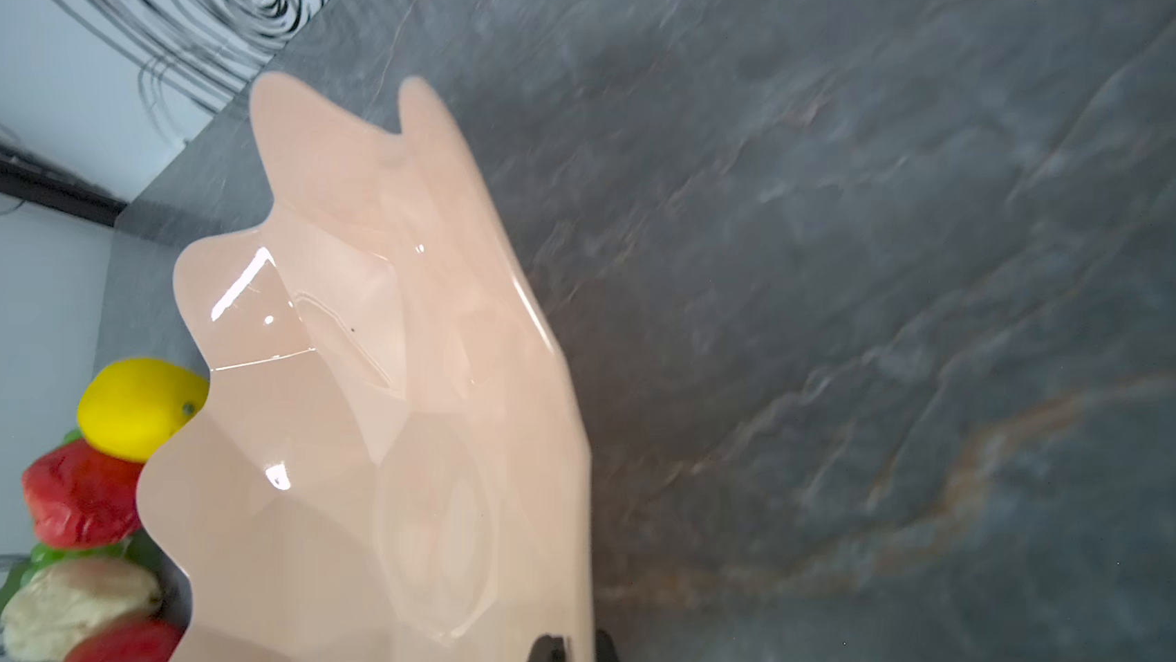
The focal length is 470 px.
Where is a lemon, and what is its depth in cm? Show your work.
Location: (135, 409)
Edge pixels: (93, 445), (177, 365)
Size in the image = sqrt((177 - 93)^2 + (445 - 365)^2) = 116 px
True size: about 6.8 cm
Distance = focal length * true size / size in the image = 470 * 6.8 / 116 = 27.6 cm
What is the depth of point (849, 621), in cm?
10.9
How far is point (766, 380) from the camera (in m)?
0.126
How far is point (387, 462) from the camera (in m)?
0.196
